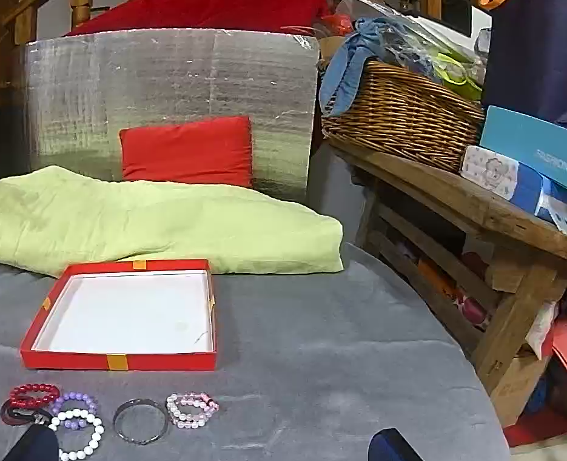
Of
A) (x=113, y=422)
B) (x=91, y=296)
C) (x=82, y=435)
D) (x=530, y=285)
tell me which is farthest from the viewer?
(x=530, y=285)

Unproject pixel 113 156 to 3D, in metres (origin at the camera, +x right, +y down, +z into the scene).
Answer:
(-0.549, -0.271, 1.140)

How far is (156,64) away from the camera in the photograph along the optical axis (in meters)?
1.058

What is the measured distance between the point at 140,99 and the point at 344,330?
0.956 m

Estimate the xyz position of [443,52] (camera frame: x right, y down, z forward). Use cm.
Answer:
(39.9, -44.8, 77.6)

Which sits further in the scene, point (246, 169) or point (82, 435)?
point (246, 169)

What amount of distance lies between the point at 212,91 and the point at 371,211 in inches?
26.66

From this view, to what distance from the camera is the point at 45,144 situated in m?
1.071

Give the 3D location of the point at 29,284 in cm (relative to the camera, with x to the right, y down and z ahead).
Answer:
(-46.6, 7.9, 56.8)

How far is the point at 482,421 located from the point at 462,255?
55.9cm

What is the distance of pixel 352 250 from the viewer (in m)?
0.861

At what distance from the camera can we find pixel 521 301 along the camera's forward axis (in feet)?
2.005

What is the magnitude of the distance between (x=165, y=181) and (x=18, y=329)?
630 millimetres

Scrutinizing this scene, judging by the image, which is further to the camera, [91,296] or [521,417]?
[521,417]

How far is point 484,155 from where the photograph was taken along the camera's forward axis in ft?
2.413

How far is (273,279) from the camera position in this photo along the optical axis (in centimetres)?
69.2

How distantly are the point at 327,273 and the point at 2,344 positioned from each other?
1.978 ft

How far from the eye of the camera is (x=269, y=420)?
1.224ft

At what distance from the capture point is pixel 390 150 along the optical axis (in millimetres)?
844

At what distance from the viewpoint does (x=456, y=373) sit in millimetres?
515

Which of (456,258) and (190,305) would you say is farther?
(456,258)

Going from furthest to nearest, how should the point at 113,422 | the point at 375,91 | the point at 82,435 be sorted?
the point at 375,91, the point at 113,422, the point at 82,435

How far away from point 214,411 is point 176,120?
991mm
